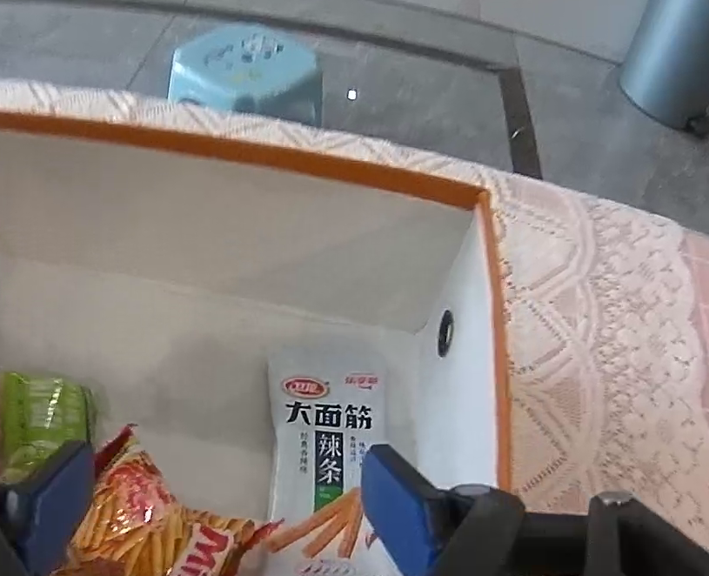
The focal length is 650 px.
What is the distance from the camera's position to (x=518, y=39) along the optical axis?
1.478 meters

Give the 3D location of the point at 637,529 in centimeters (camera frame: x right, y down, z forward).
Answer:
(4.1, 3.3, 8.2)

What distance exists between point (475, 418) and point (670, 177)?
1.226 meters

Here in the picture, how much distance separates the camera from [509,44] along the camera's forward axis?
1.449m

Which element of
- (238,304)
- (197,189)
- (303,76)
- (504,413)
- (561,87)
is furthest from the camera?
(561,87)

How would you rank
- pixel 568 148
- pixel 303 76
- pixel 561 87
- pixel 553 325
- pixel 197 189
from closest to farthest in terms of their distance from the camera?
pixel 197 189
pixel 553 325
pixel 303 76
pixel 568 148
pixel 561 87

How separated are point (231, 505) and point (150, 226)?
14.1 centimetres

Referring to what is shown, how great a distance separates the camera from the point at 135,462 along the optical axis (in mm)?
247

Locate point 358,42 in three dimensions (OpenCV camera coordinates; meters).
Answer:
(0.023, -0.524, 1.330)

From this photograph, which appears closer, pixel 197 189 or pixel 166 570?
pixel 166 570

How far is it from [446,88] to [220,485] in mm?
1133

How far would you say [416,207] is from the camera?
0.949 ft

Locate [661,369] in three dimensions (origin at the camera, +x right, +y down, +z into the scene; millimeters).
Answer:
(202, 50, 388)

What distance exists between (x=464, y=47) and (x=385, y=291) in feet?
4.019

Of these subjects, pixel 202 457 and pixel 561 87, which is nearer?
pixel 202 457

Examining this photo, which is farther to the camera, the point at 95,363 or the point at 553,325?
the point at 553,325

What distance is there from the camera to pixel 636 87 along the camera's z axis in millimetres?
1400

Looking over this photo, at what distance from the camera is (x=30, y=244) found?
326 millimetres

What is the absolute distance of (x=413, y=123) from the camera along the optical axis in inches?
46.52

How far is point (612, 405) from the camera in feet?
1.190

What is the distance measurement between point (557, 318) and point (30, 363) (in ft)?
1.013

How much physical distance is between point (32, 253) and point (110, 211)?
6.8cm

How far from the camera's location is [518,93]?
132.0 centimetres
